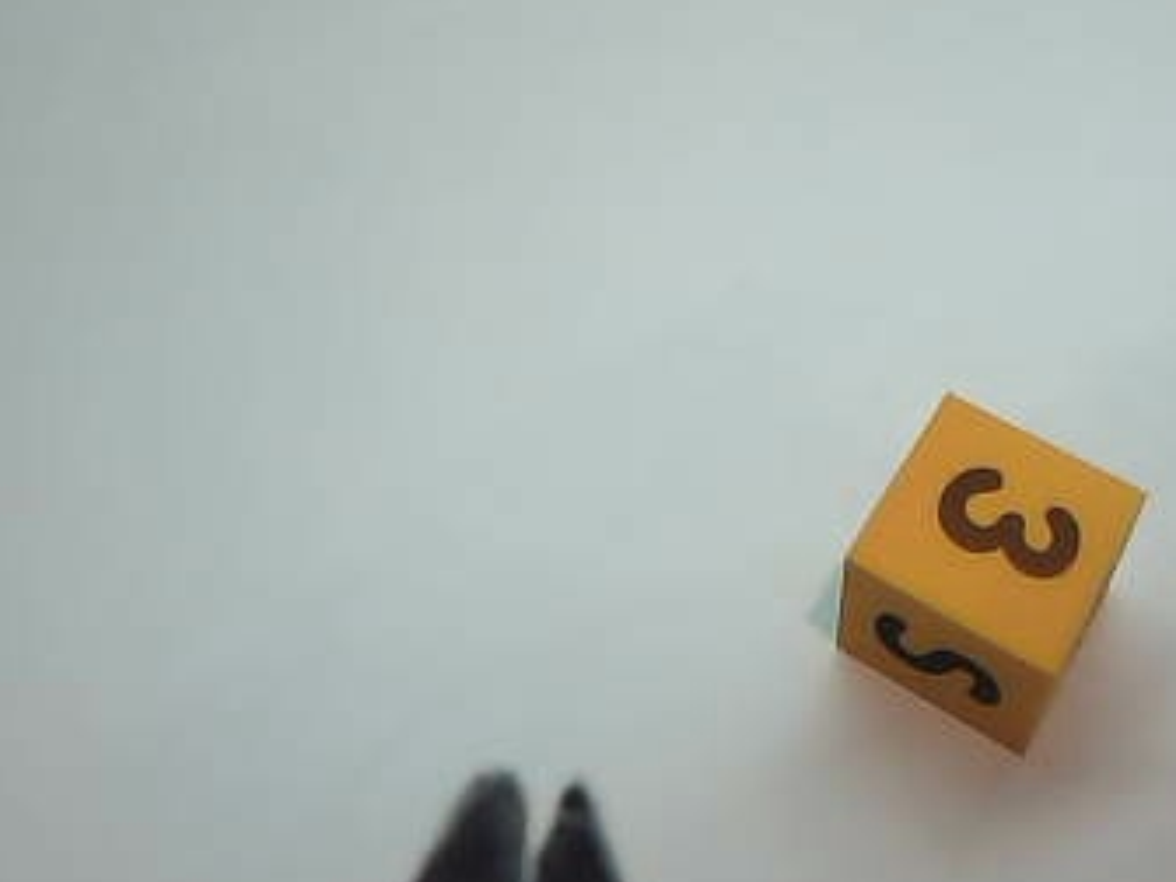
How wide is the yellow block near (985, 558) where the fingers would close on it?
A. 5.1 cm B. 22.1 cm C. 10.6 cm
A.
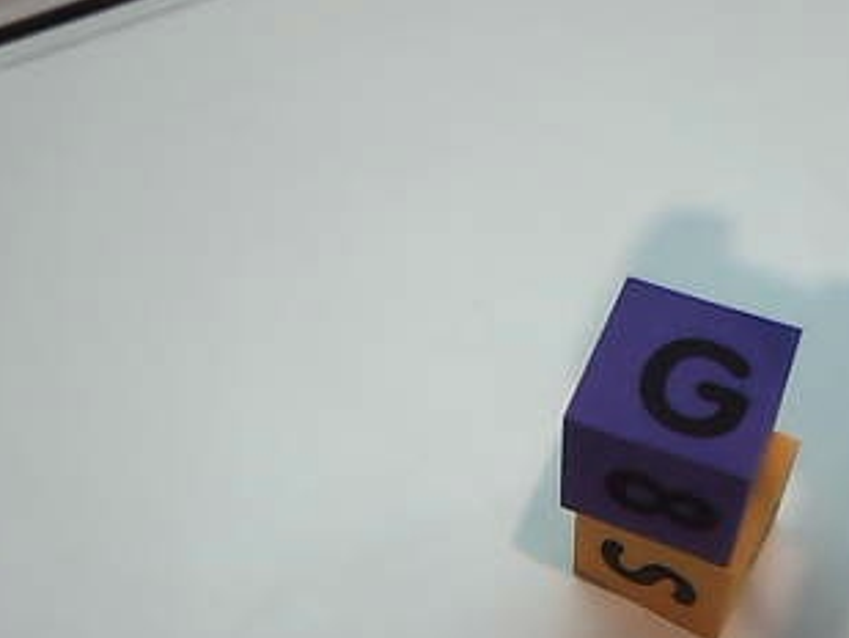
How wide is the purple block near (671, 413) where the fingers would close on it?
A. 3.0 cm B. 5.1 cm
B.
